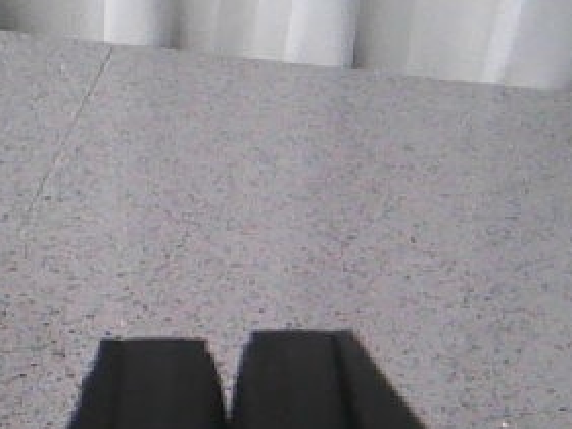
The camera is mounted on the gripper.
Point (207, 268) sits 485 millimeters from the camera.
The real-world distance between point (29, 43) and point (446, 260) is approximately 337 millimeters.
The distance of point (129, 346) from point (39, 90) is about 543 millimeters.
